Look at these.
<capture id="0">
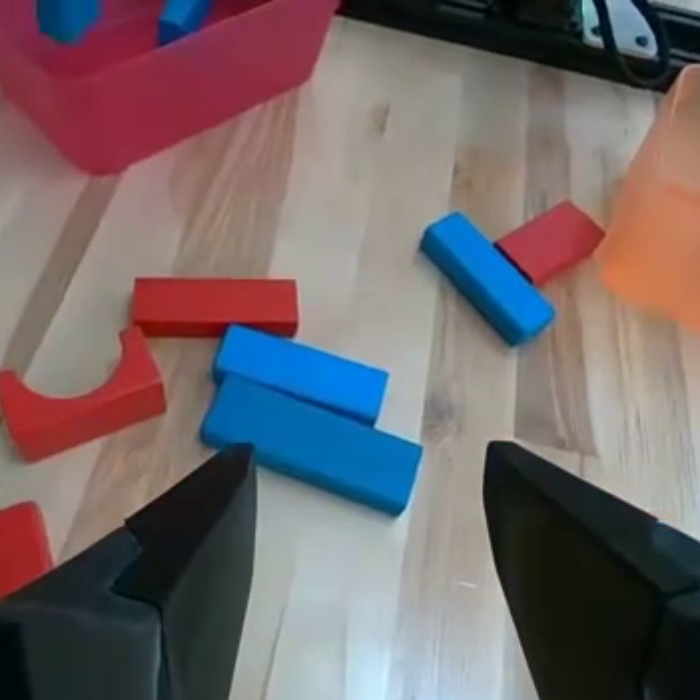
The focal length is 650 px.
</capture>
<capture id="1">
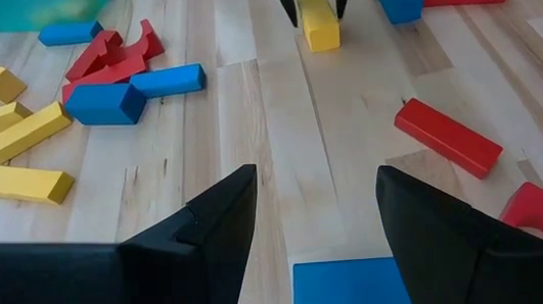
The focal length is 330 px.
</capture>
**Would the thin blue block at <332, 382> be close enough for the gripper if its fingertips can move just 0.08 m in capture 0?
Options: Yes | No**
No

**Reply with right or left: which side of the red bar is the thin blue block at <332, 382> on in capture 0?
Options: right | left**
right

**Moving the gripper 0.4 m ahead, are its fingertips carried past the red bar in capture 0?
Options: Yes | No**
Yes

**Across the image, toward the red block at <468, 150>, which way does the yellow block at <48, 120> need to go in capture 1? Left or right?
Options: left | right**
right

